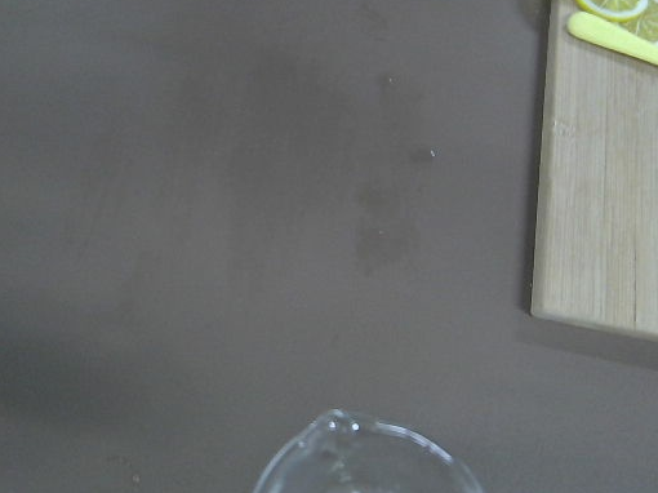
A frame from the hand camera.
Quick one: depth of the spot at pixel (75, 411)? 35.8cm
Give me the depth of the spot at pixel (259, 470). 35.8cm
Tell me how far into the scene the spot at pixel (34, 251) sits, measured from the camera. 39.0cm
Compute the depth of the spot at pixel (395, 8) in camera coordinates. 49.3cm
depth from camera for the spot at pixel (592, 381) 40.0cm
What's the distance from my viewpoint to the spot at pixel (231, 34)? 46.8cm
